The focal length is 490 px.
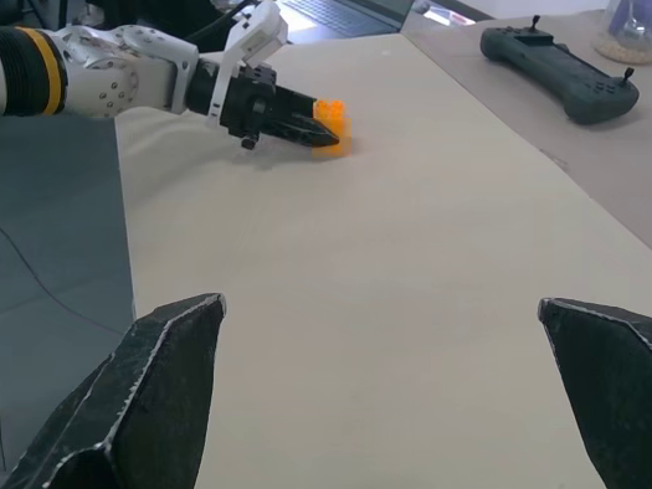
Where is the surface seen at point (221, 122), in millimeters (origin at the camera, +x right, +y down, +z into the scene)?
(-89, -105, 431)

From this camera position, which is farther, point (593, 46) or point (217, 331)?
point (593, 46)

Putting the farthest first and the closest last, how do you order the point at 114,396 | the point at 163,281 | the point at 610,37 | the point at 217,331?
the point at 610,37 > the point at 163,281 > the point at 217,331 > the point at 114,396

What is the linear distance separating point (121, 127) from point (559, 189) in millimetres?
425

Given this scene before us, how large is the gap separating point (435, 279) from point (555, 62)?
15.20 inches

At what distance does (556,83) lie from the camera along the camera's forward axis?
552 mm

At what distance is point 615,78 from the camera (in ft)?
1.79

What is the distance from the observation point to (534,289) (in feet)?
1.14

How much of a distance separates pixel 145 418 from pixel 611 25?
806mm

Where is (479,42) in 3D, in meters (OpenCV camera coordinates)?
(0.220, -0.288, 0.696)

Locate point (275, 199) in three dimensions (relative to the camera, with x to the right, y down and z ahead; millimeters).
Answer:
(-42, -38, 418)

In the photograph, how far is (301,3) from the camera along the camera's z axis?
48.83 inches

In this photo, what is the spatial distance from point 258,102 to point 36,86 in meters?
0.16

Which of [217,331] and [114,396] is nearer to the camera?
[114,396]

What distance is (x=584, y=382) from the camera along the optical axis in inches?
3.30

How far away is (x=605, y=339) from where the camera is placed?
7.8 cm

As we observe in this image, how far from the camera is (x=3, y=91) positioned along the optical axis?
1.108 ft

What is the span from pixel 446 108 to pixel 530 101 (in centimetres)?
10.8

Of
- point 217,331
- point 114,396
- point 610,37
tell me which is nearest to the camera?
point 114,396

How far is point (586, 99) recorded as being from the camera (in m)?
0.51

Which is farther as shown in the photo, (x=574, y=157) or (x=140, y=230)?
(x=574, y=157)

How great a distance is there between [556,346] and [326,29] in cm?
113.7

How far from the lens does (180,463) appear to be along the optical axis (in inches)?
2.83
